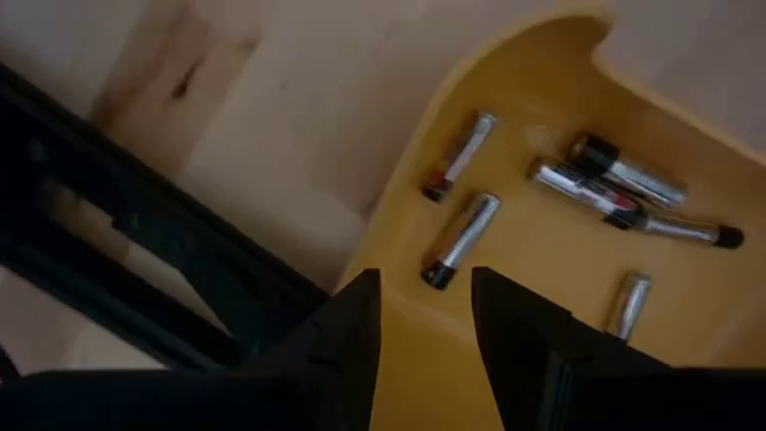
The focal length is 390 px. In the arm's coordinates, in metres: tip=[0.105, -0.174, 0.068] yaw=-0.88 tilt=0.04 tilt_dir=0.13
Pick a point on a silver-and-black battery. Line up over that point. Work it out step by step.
Silver-and-black battery: pixel (467, 229)
Going straight down, the gripper lands at: (405, 214)
Gap right in the picture ≈ 0.028 m
Gap up in the picture ≈ -0.007 m
Picture right, in the arm's axes = (cos(yaw), sin(yaw)) = (cos(-0.88), sin(-0.88)) = (0.637, -0.771)
Picture up, in the arm's axes = (-sin(yaw), cos(yaw)) = (0.771, 0.637)
Move = gap right · picture right + gap up · picture up = 0.028 · (0.637, -0.771) + (-0.007) · (0.771, 0.637) = (0.012, -0.026) m
Goal = tip + move = (0.105, -0.174) + (0.012, -0.026) = (0.117, -0.200) m
Distance to move = √(0.012² + (-0.026)²) = 0.029 m
Lined up already (within 0.02 m)? 0.029 ≥ 0.02, so no
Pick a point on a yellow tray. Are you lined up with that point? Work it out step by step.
Yellow tray: pixel (552, 93)
Going straight down, the gripper lands at: (405, 214)
Gap right in the picture ≈ 0.057 m
Gap up in the picture ≈ 0.052 m
Picture right, in the arm's axes = (cos(yaw), sin(yaw)) = (cos(-0.88), sin(-0.88)) = (0.637, -0.771)
Picture up, in the arm's axes = (-sin(yaw), cos(yaw)) = (0.771, 0.637)
Move = gap right · picture right + gap up · picture up = 0.057 · (0.637, -0.771) + 0.052 · (0.771, 0.637) = (0.076, -0.011) m
Goal = tip + move = (0.105, -0.174) + (0.076, -0.011) = (0.181, -0.185) m
Distance to move = √(0.076² + (-0.011)²) = 0.077 m
Lined up (within 0.02 m)? 0.077 ≥ 0.02, so no
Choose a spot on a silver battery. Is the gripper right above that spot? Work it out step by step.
Silver battery: pixel (634, 289)
Going straight down, the gripper lands at: (405, 214)
Gap right in the picture ≈ 0.108 m
Gap up in the picture ≈ -0.036 m
Picture right, in the arm's axes = (cos(yaw), sin(yaw)) = (cos(-0.88), sin(-0.88)) = (0.637, -0.771)
Picture up, in the arm's axes = (-sin(yaw), cos(yaw)) = (0.771, 0.637)
Move = gap right · picture right + gap up · picture up = 0.108 · (0.637, -0.771) + (-0.036) · (0.771, 0.637) = (0.041, -0.106) m
Goal = tip + move = (0.105, -0.174) + (0.041, -0.106) = (0.146, -0.280) m
Distance to move = √(0.041² + (-0.106)²) = 0.114 m
Lined up (within 0.02 m)? 0.114 ≥ 0.02, so no
